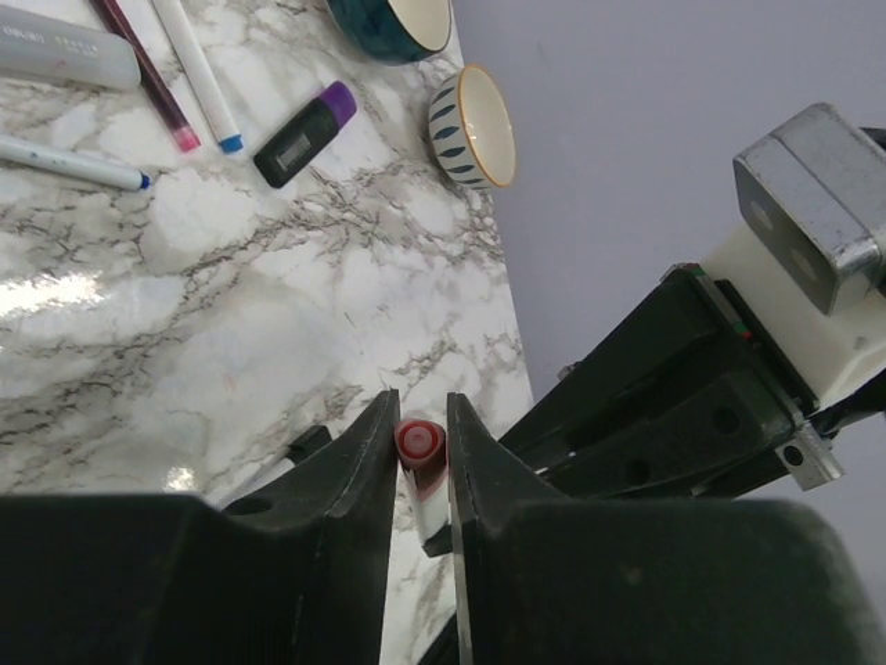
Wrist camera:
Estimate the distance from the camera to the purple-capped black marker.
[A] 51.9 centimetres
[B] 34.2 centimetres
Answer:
[B] 34.2 centimetres
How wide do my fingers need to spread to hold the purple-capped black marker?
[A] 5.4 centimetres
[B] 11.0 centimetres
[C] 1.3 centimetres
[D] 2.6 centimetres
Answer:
[D] 2.6 centimetres
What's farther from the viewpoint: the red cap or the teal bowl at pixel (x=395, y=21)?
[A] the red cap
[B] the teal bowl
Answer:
[B] the teal bowl
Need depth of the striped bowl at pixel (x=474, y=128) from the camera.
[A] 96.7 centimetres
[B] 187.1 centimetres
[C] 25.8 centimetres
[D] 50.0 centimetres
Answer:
[D] 50.0 centimetres
